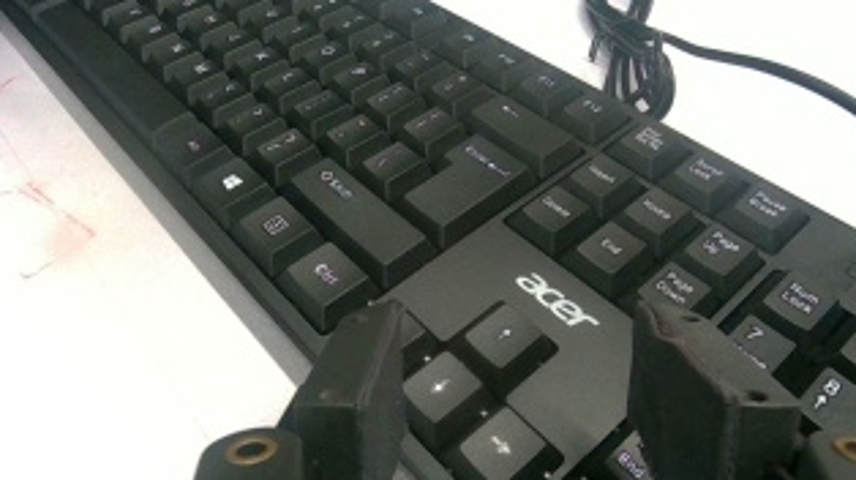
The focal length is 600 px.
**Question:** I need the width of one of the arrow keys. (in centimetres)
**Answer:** About 1.7 cm.

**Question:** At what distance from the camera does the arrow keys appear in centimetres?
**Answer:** About 12.8 cm.

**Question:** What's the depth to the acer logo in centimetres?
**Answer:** Roughly 14.5 cm from the viewpoint.

